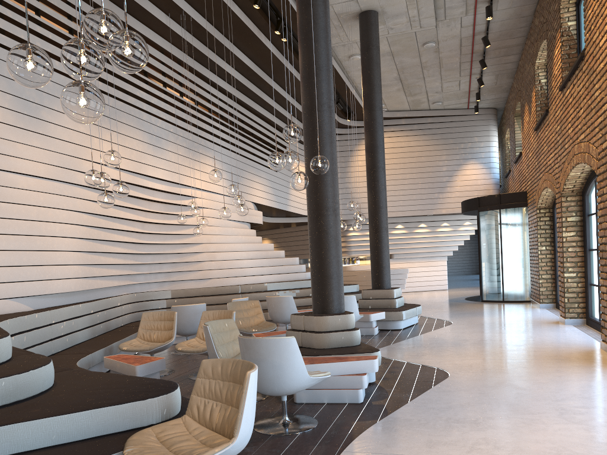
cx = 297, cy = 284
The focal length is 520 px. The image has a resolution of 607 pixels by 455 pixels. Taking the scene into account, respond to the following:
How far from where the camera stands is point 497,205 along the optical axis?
1332 centimetres

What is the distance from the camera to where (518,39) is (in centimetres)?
1197

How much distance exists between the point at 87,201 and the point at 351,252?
12462mm

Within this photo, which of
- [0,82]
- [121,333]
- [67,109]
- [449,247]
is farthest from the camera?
[449,247]

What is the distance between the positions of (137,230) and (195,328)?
7.08 ft

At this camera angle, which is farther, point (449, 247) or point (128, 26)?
point (449, 247)

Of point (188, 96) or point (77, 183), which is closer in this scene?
point (77, 183)

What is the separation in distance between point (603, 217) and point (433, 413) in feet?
12.5

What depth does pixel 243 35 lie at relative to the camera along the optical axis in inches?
400

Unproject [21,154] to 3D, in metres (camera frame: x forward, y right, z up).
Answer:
(6.11, -3.23, 1.52)

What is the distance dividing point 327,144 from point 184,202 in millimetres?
4810

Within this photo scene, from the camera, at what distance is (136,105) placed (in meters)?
8.41

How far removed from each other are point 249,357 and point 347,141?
49.2ft

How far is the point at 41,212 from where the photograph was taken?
251 inches

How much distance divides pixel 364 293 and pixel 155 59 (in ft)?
18.8

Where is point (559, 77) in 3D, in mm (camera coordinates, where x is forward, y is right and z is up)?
(8524, 4280, 3373)

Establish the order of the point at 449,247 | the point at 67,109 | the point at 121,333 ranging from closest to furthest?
the point at 67,109 → the point at 121,333 → the point at 449,247

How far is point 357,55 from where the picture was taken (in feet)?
40.5

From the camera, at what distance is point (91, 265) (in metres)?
7.54

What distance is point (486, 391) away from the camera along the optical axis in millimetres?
4888

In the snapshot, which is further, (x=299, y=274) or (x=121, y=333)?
(x=299, y=274)

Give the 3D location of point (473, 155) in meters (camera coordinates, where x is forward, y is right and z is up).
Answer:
(17.59, 5.92, 4.33)

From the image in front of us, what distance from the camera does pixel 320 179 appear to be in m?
5.83
